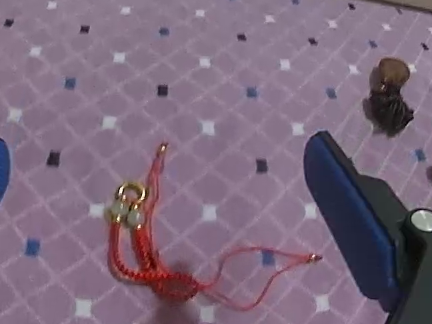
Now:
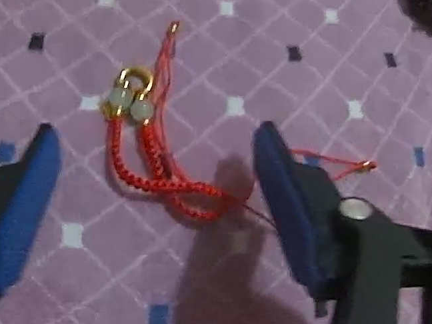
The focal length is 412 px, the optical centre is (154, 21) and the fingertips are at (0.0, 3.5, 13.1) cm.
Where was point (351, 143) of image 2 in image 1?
[303, 239]
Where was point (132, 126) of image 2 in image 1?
[128, 230]
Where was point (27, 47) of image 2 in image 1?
[46, 162]
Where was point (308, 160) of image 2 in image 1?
[264, 255]
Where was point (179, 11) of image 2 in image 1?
[168, 131]
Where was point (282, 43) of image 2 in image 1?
[252, 157]
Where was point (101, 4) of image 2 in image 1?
[105, 126]
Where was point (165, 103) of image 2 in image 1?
[154, 210]
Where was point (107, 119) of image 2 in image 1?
[109, 223]
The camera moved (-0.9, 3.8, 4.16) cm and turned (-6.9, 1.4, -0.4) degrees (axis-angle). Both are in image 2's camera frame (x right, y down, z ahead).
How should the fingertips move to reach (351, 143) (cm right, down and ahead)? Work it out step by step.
In image 1: (303, 239)
Lens distortion: noticeable, but triangulation still works here
With the camera's turn undone = (303, 239) rotated by (6.9, -1.4, 0.4) degrees = (283, 178)
Parallax in x = 283 - 351 = -68 px
Pixels from centre = 283 - 154 = 129 px
Depth = (focal length · move right - pixels from centre · move ahead) / parallax = (412 · (-0.9) - 129 · 4.16) / (-68) = (-370.8 - 536.64) / (-68) = -907.44 / (-68) = 13.3 cm
Right of the camera ≈ 7.1 cm
Down from the camera ≈ 4.5 cm
From the fingertips = (right, down, depth) - fingertips = (7.1, 4.5, 13.3) - (0.0, 3.5, 13.1) = (7.1, 1.0, 0.2) cm
Between the fingers? no
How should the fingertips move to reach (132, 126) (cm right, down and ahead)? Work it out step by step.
In image 1: (128, 230)
Lens distortion: too large to triangulate
Estimated depth ≈ 14.0 cm
Right of the camera = (x - centre x) · depth / focal length = (132 - 154) · 14.0 / 412 = -0.7 cm
Down from the camera = (y - centre y) · depth / focal length = (126 - 21) · 14.0 / 412 = 3.6 cm
From the fingertips = (right, down, depth) - fingertips = (-0.7, 3.6, 14.0) - (0.0, 3.5, 13.1) = (-0.7, 0.1, 0.9) cm
Between the fingers? maybe
